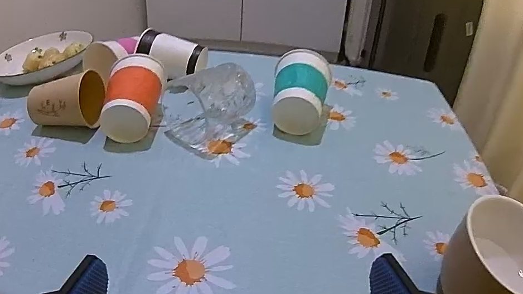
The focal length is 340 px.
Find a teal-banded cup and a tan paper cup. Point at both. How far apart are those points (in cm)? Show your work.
Teal-banded cup: at (303, 72), depth: about 38.5 cm
Tan paper cup: at (71, 99), depth: about 34.9 cm
Gap in the image plane: about 26.6 cm
Depth gap = 38.5 - 34.9 = 3.6 cm
Total distance = sqrt(gap in the image plane^2 + depth gap^2) = sqrt(26.6^2 + 3.6^2) = 26.8 cm
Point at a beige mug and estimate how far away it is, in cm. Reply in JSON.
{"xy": [502, 263], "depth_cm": 22.3}
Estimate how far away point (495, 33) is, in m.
0.87
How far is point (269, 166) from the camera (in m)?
0.35
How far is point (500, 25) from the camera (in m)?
0.84
